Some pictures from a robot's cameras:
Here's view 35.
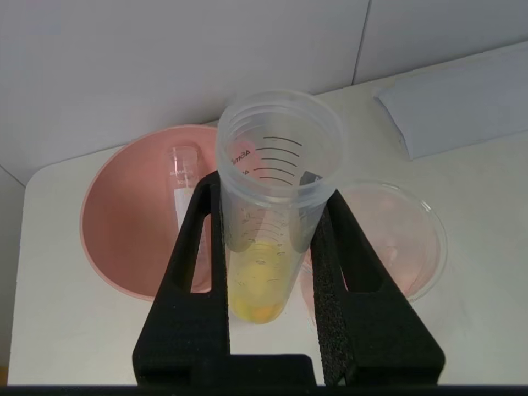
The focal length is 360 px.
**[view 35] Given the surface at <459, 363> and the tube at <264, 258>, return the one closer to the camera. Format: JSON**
{"value": "tube at <264, 258>"}

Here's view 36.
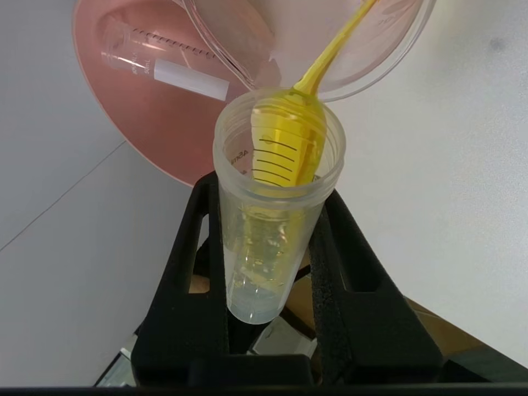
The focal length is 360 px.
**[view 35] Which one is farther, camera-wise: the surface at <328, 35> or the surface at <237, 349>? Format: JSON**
{"value": "surface at <328, 35>"}

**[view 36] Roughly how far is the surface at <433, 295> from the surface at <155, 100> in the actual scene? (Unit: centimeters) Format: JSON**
{"value_cm": 30.8}

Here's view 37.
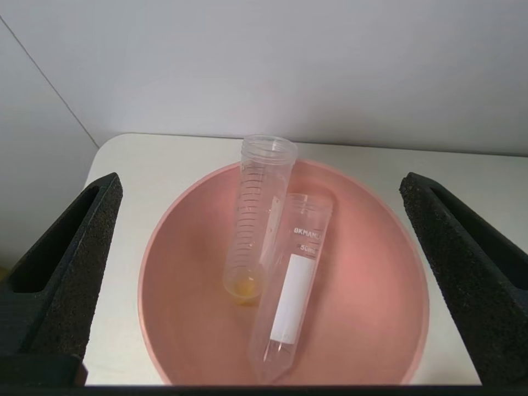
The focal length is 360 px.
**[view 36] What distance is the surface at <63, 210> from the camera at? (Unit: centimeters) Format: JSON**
{"value_cm": 38.7}

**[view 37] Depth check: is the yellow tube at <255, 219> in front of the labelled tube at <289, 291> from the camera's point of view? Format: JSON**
{"value": false}

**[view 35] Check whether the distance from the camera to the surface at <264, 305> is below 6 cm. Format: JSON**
{"value": false}

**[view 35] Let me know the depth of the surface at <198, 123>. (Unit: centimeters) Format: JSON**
{"value_cm": 39.7}

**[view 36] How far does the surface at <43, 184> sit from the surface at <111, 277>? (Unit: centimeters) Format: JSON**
{"value_cm": 23.6}

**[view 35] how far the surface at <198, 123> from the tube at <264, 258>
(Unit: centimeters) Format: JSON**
{"value_cm": 31.3}

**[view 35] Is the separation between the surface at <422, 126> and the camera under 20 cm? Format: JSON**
{"value": false}

